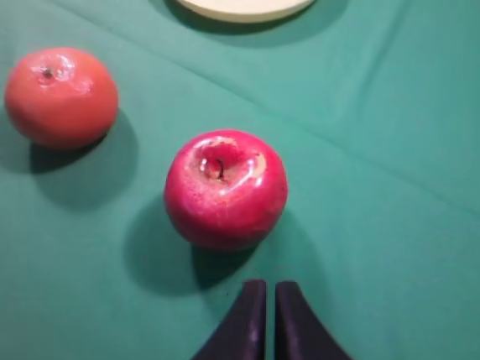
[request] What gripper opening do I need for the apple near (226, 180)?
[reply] roughly 2.9 inches
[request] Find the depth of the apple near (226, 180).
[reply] roughly 9.5 inches
